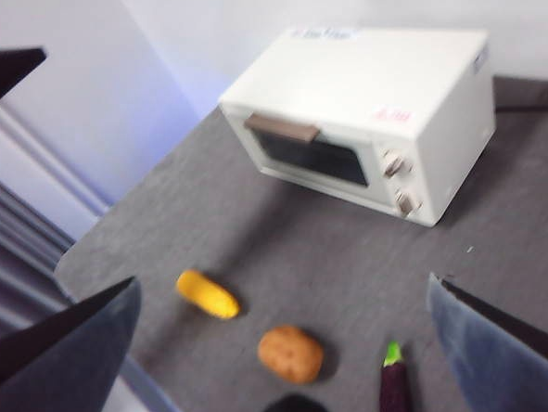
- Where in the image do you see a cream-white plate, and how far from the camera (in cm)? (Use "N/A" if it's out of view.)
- N/A
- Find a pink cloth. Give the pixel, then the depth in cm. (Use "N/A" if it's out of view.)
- N/A
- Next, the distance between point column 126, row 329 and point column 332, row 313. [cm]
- Roughly 50.7 centimetres
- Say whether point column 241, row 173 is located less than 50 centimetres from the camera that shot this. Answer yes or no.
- No
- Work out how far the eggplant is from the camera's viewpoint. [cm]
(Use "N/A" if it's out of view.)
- Roughly 46.7 centimetres
